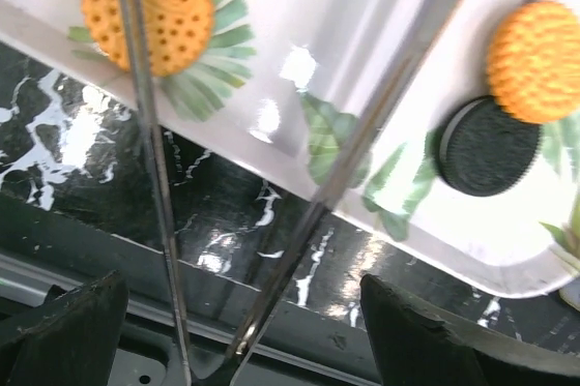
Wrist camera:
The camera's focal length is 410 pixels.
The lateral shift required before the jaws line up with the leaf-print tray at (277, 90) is 1.3 cm to the right.
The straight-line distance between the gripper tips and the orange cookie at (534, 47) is 14.8 cm.
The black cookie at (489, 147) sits 12.7 cm from the gripper's fingertips.
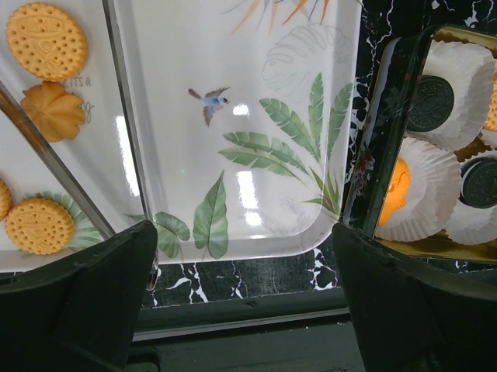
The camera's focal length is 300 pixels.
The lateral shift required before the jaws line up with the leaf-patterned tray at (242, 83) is 0.4 cm to the left.
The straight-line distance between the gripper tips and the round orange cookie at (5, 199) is 19.8 cm.
